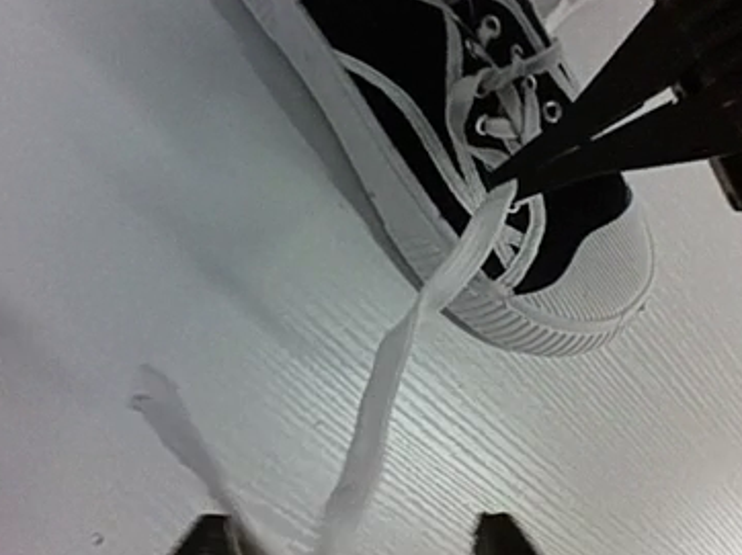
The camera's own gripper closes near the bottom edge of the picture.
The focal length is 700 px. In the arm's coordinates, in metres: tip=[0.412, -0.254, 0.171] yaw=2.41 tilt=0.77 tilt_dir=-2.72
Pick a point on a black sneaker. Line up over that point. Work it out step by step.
Black sneaker: at (421, 101)
Going straight down, the gripper lands at: (195, 434)
Offset right in the picture ≈ 0.065 m
Offset up in the picture ≈ 0.116 m
Picture right, in the arm's axes = (cos(yaw), sin(yaw)) = (cos(2.41), sin(2.41)) = (-0.744, 0.668)
Picture up, in the arm's axes = (-sin(yaw), cos(yaw)) = (-0.668, -0.744)
Move = offset right * picture right + offset up * picture up = 0.065 * (-0.744, 0.668) + 0.116 * (-0.668, -0.744) = (-0.126, -0.043) m
Goal = tip + move = (0.412, -0.254) + (-0.126, -0.043) = (0.286, -0.297) m
Distance to move = sqrt((-0.126)^2 + (-0.043)^2) = 0.133 m
Lined up to begin with (within 0.02 m)? 0.133 >= 0.02, so no
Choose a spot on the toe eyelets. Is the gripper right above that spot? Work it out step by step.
Toe eyelets: at (480, 125)
Going straight down, the gripper lands at: (195, 434)
Offset right in the picture ≈ 0.090 m
Offset up in the picture ≈ 0.112 m
Picture right, in the arm's axes = (cos(yaw), sin(yaw)) = (cos(2.41), sin(2.41)) = (-0.744, 0.668)
Picture up, in the arm's axes = (-sin(yaw), cos(yaw)) = (-0.668, -0.744)
Move = offset right * picture right + offset up * picture up = 0.090 * (-0.744, 0.668) + 0.112 * (-0.668, -0.744) = (-0.142, -0.023) m
Goal = tip + move = (0.412, -0.254) + (-0.142, -0.023) = (0.270, -0.277) m
Distance to move = sqrt((-0.142)^2 + (-0.023)^2) = 0.144 m
Lined up (within 0.02 m)? 0.144 >= 0.02, so no
